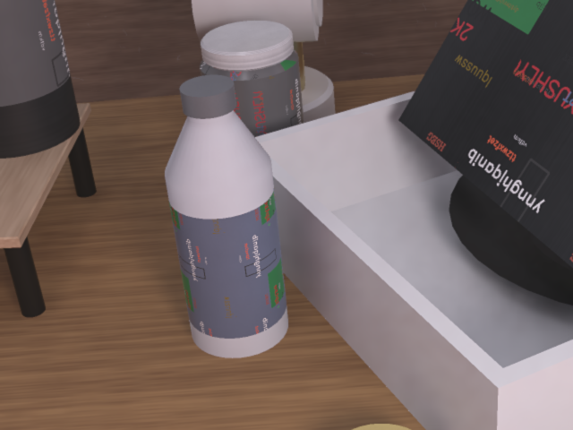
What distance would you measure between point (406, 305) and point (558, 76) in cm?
18.3

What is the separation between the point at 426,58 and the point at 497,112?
1.930ft

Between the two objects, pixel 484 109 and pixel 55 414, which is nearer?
pixel 55 414

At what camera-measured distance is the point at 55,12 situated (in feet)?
2.29

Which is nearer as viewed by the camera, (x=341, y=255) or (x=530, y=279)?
(x=341, y=255)

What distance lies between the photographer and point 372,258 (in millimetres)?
544

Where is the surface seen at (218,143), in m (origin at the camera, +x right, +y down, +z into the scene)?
(-0.038, -0.039, 0.540)

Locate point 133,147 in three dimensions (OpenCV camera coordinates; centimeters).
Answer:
(-13.4, -5.9, 86.3)

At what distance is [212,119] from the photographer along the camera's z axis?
1.766 ft

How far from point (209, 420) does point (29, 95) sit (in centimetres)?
27.6

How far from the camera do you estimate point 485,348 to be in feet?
1.91

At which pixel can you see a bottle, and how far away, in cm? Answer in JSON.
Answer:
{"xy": [226, 226], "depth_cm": 55.2}

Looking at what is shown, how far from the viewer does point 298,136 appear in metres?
0.69

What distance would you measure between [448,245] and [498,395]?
0.24 meters

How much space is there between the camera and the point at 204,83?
54.4 centimetres

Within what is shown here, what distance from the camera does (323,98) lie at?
0.84 meters

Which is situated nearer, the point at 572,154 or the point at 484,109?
the point at 572,154

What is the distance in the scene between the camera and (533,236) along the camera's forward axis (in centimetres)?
67.3
